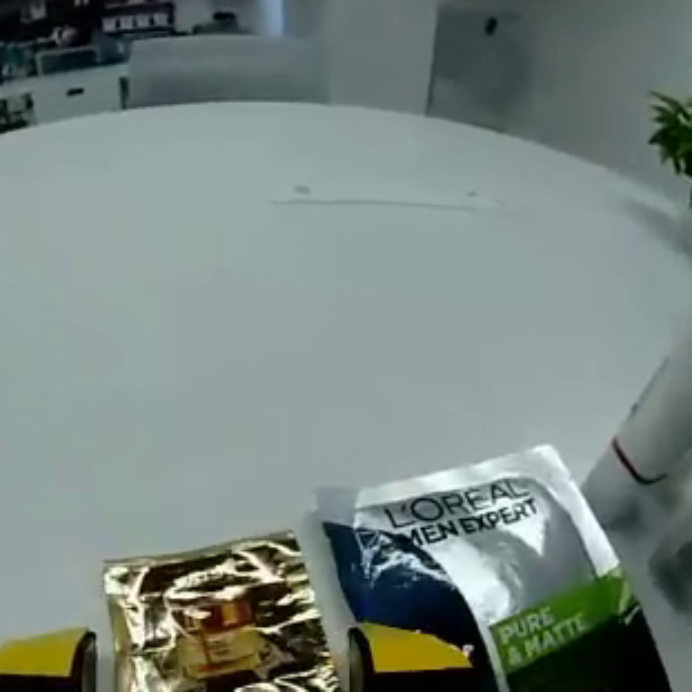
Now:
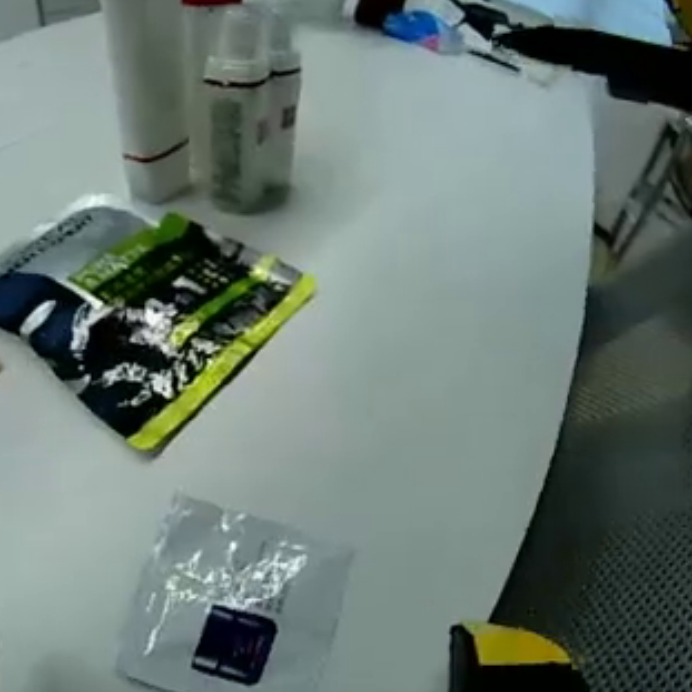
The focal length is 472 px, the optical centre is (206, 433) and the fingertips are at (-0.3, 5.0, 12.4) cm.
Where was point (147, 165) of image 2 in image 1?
[634, 483]
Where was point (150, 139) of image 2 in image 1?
[660, 458]
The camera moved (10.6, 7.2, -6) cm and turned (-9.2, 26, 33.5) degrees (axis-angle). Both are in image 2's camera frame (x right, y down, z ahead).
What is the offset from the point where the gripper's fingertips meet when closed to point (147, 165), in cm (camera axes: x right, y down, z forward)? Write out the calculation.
In image 1: (634, 483)
Lens distortion: too large to triangulate
Depth ≈ 23.1 cm
Right of the camera ≈ -3.3 cm
Down from the camera ≈ -14.9 cm
From the fingertips = (right, down, depth) - fingertips = (-3.3, -14.9, 23.1) - (-0.3, 5.0, 12.4) = (-3.0, -19.9, 10.7) cm
Between the fingers? no
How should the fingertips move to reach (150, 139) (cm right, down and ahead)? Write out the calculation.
In image 1: (660, 458)
Lens distortion: too large to triangulate
Depth ≈ 21.7 cm
Right of the camera ≈ -3.1 cm
Down from the camera ≈ -15.9 cm
From the fingertips = (right, down, depth) - fingertips = (-3.1, -15.9, 21.7) - (-0.3, 5.0, 12.4) = (-2.8, -20.9, 9.3) cm
Between the fingers? no
